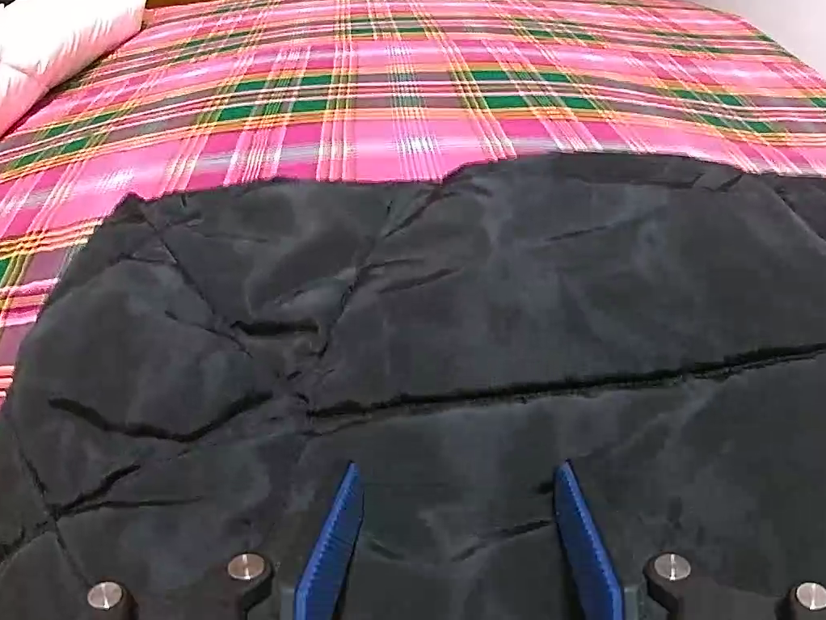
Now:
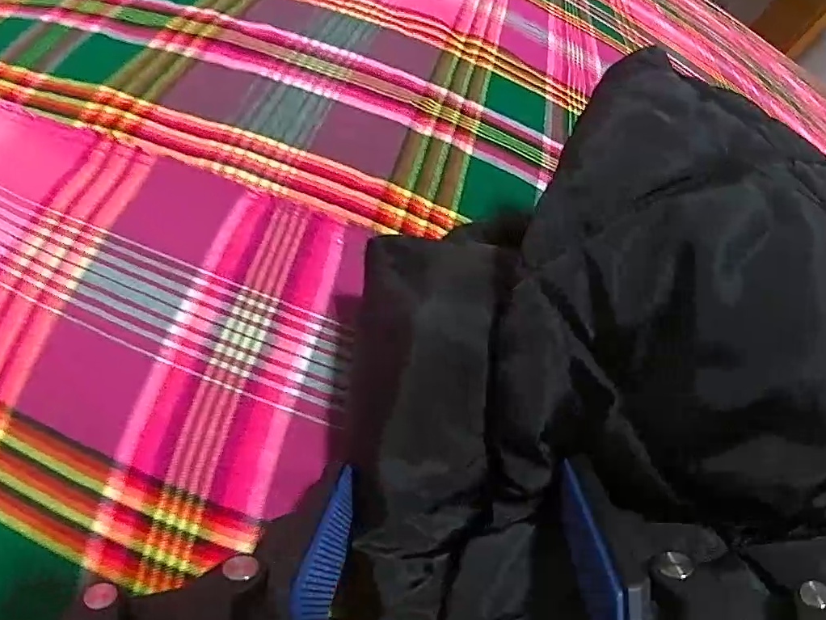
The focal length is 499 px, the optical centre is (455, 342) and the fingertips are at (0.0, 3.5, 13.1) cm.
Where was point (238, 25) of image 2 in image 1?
[19, 291]
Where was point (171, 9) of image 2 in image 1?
out of view
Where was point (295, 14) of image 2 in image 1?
[49, 262]
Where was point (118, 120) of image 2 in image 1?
out of view
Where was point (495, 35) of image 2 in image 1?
[183, 187]
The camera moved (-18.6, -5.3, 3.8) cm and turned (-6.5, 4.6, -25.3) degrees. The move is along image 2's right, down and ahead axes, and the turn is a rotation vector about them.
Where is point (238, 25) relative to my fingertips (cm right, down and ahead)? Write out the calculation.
In image 1: (19, 291)
Lens distortion: too large to triangulate
Depth by eye ≈ 18.7 cm
Right of the camera ≈ -10.5 cm
Down from the camera ≈ -15.2 cm
Offset = (right, down, depth) − fingertips = (-10.5, -15.2, 18.7) − (0.0, 3.5, 13.1) = (-10.5, -18.7, 5.6) cm
Between the fingers? no
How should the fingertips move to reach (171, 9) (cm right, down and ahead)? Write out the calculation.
In image 1: out of view, so can't triangulate
Depth by eye ≈ 17.6 cm
Right of the camera ≈ -14.1 cm
Down from the camera ≈ -16.6 cm
Offset = (right, down, depth) − fingertips = (-14.1, -16.6, 17.6) − (0.0, 3.5, 13.1) = (-14.1, -20.1, 4.5) cm
Between the fingers? no
